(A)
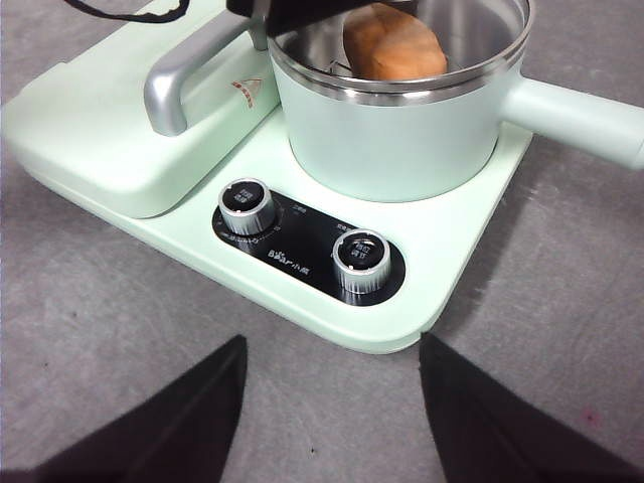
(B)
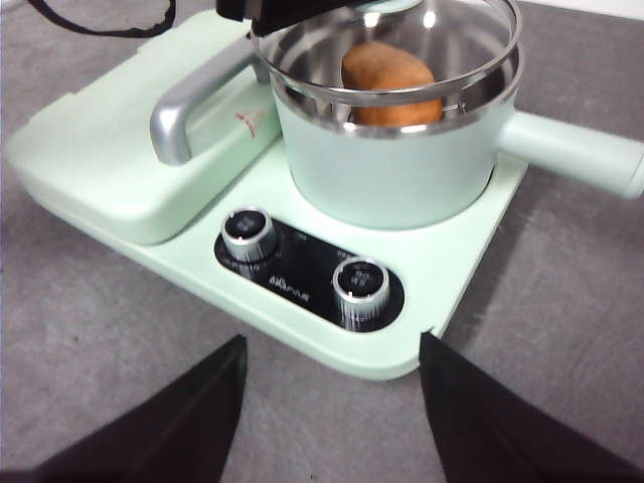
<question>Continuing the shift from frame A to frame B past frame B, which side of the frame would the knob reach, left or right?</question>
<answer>Left</answer>
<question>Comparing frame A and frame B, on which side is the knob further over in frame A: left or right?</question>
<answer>Right</answer>
